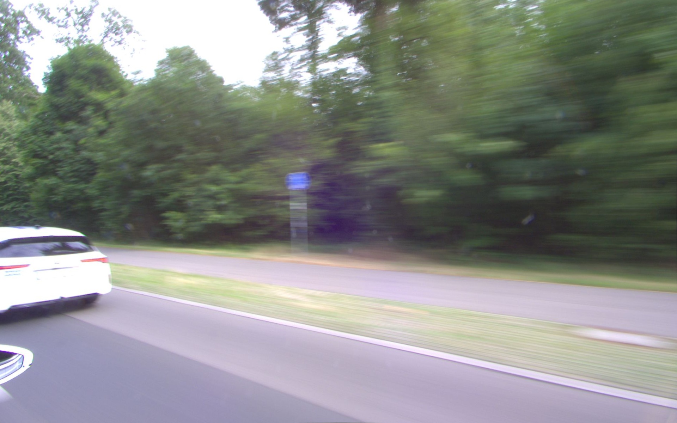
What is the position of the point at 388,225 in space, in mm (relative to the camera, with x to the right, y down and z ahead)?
(1848, 260, 12865)

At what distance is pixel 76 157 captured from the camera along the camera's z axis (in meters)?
22.4

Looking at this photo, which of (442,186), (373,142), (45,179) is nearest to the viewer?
(442,186)

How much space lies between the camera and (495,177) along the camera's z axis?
36.5 ft

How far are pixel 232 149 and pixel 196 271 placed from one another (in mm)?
9902

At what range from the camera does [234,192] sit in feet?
54.4

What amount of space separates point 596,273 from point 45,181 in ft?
97.9

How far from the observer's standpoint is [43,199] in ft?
87.3

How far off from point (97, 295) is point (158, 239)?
689 inches

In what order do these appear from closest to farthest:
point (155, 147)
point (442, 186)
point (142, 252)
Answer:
point (442, 186)
point (142, 252)
point (155, 147)

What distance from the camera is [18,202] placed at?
32.3m

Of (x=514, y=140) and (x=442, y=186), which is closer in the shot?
(x=514, y=140)

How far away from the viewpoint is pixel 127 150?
55.0ft

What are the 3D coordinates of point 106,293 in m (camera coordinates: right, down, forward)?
(-3.70, 1.16, 5.52)

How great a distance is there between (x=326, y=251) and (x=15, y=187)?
34235 millimetres

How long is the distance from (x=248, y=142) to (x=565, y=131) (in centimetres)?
1474

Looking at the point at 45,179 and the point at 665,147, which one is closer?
the point at 665,147

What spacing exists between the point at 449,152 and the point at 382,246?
13.3 ft

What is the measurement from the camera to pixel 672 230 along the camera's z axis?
801cm

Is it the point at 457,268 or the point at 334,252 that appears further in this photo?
the point at 334,252

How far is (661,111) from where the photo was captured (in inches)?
272

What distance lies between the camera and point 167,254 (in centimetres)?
1507

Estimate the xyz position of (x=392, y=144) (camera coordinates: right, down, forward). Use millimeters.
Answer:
(1976, -2570, 12641)
